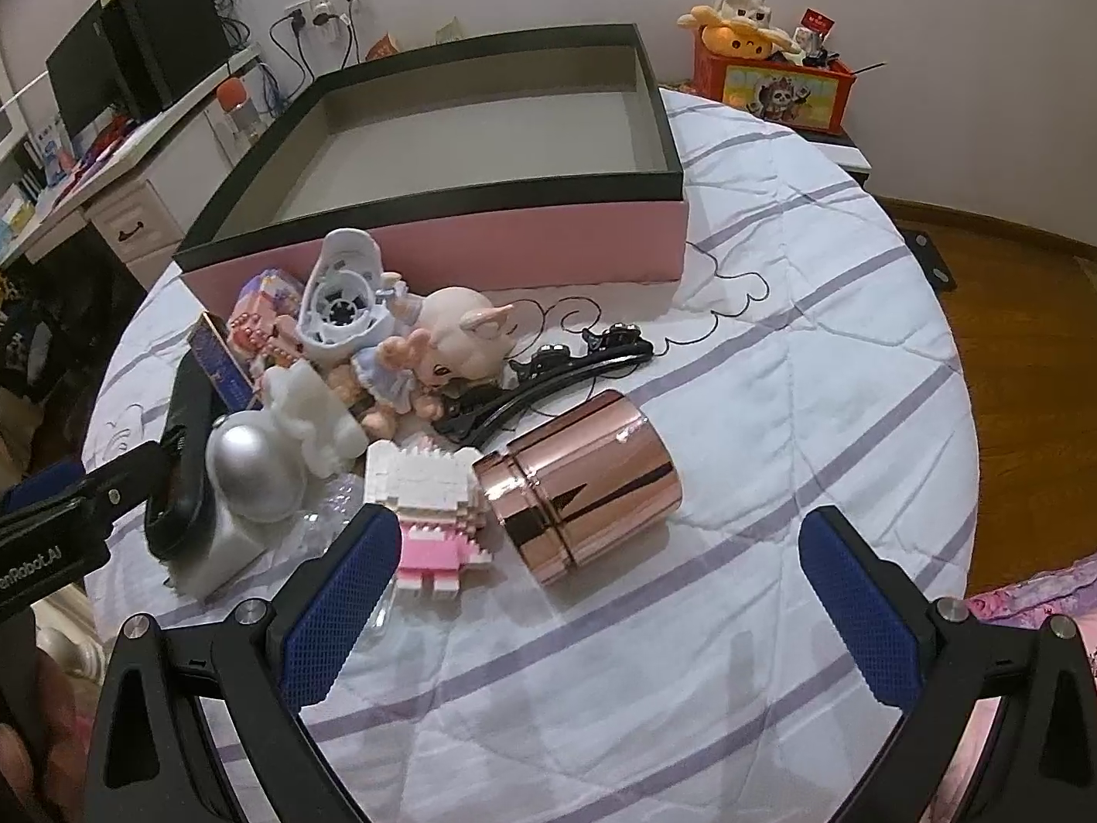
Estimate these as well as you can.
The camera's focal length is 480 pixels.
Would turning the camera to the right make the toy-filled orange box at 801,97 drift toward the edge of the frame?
no
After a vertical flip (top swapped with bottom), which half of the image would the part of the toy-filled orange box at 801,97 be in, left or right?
right
